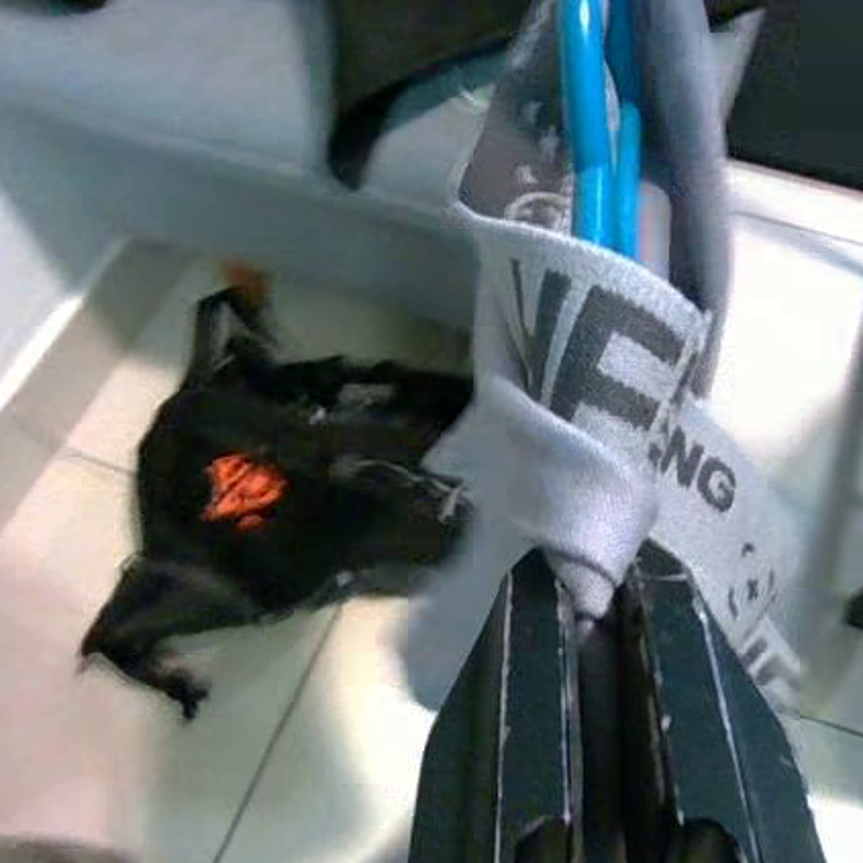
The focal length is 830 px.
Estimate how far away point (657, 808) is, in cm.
6.9
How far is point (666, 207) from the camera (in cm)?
11.7
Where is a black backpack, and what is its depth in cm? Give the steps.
Pixel: (286, 490)
Edges: (137, 475), (411, 581)
Size in the image = sqrt((411 - 137)^2 + (581 - 475)^2) = 294 px
True size: about 29.3 cm
Distance from the camera = focal length * true size / size in the image = 830 * 29.3 / 294 = 82.7 cm
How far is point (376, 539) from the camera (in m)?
0.790
